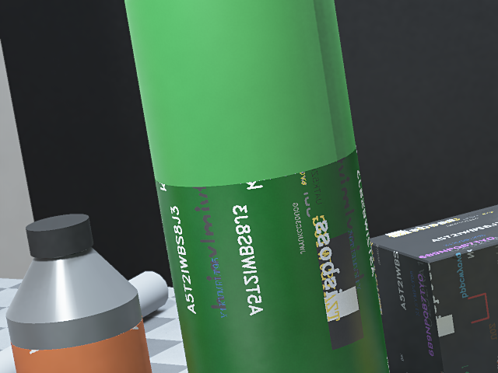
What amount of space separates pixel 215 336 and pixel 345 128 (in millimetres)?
103

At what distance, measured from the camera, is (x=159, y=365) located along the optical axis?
3.579 feet

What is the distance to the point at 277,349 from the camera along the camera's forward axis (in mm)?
796

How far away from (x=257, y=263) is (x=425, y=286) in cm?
15.3

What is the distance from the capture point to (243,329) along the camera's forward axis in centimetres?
79.7

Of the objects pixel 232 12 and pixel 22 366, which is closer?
pixel 232 12

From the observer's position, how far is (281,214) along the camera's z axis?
0.785 meters

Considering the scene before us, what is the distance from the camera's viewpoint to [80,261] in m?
0.883

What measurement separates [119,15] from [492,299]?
0.730m

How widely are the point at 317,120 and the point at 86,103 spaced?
0.871 metres

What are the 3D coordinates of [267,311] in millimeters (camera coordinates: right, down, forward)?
(8, 52, 793)

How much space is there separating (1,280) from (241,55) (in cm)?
62.4

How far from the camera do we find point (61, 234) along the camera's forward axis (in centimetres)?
87.8

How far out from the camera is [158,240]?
1.630m

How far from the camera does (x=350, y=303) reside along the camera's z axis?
2.643ft

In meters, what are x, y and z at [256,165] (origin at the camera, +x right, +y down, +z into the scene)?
(0.003, -0.008, 0.780)

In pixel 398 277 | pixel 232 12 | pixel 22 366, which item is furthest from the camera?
pixel 398 277

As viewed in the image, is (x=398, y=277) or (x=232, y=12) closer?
(x=232, y=12)

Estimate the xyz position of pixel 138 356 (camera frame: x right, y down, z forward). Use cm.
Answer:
(-5.2, 7.9, 89.0)

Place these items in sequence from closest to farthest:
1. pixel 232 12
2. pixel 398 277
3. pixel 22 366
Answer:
pixel 232 12 < pixel 22 366 < pixel 398 277

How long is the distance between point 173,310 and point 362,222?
1.330ft

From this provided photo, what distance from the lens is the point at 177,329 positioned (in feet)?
3.808

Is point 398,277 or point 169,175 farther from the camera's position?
point 398,277
